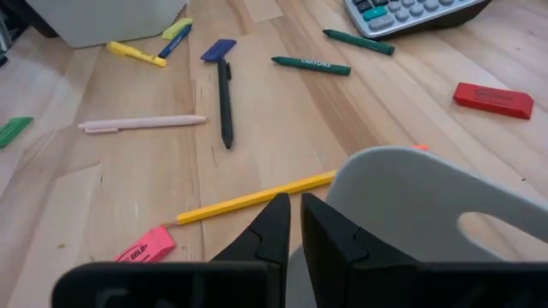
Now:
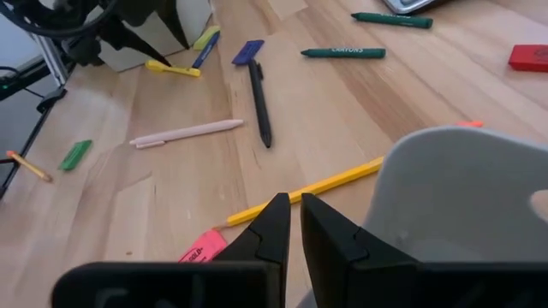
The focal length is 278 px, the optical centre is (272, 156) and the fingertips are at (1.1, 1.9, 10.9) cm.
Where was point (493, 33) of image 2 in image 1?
[443, 69]
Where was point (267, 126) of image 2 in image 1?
[230, 126]
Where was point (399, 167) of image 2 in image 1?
[351, 179]
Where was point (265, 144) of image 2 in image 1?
[226, 144]
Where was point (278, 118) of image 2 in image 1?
[241, 119]
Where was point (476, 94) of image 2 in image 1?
[424, 121]
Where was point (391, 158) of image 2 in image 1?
[345, 170]
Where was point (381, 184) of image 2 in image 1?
[333, 194]
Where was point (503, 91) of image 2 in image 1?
[446, 122]
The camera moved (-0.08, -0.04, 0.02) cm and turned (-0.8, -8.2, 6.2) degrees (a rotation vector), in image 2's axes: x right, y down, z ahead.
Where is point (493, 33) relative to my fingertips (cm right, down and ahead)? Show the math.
Match in image 1: (443, 69)
Lens distortion: small
Without the rotation = (443, 69) rotated by (0.8, 8.2, -6.2) degrees = (492, 33)
Shift in x = 492 - 493 = -1 px, too small to triangulate
Estimated depth: about 22.0 cm
Right of the camera: about 17.7 cm
Down from the camera: about -9.9 cm
From the fingertips = (right, down, depth) - fingertips = (17.7, -9.9, 22.0) - (1.1, 1.9, 10.9) = (16.6, -11.8, 11.1) cm
Between the fingers? no
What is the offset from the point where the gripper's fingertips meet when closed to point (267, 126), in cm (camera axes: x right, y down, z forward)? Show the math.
Match in image 1: (230, 126)
Lens distortion: small
Without the rotation = (230, 126) rotated by (0.8, 8.2, -6.2) degrees = (267, 125)
Shift in y = 125 - 126 = -1 px, too small to triangulate
Estimated depth: about 24.7 cm
Right of the camera = (x - centre x) * depth / focal length = (267 - 272) * 24.7 / 278 = -0.4 cm
Down from the camera = (y - centre y) * depth / focal length = (126 - 156) * 24.7 / 278 = -2.7 cm
From the fingertips = (right, down, depth) - fingertips = (-0.4, -2.7, 24.7) - (1.1, 1.9, 10.9) = (-1.5, -4.6, 13.8) cm
Between the fingers? no
